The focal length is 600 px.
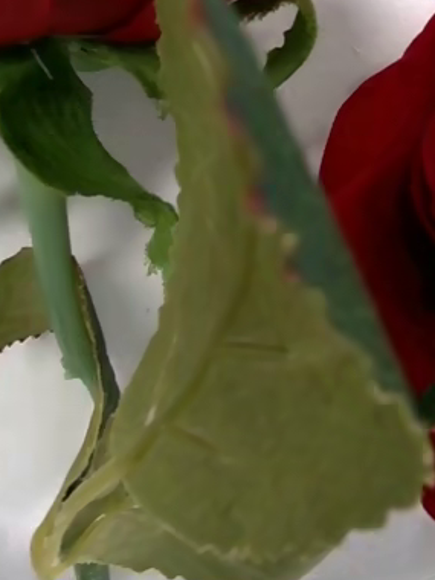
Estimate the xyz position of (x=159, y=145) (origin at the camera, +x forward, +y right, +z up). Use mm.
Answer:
(100, -10, 24)

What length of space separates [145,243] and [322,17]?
4.9cm

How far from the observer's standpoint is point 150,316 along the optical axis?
0.347 ft

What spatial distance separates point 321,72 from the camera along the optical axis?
0.103 meters

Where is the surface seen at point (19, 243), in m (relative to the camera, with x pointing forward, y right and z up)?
(0.099, -0.033, 0.008)

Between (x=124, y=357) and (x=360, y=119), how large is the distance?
58 mm

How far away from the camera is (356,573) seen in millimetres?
127

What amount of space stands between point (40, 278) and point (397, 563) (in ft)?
0.312

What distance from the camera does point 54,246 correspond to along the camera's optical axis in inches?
3.82

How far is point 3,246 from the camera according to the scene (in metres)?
0.099

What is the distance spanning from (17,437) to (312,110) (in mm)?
78

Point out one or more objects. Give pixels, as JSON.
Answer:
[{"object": "curled leaf", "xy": [266, 435]}]

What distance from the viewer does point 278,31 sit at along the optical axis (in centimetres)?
10.2

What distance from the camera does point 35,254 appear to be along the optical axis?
98mm

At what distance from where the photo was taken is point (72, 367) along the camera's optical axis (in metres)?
0.103
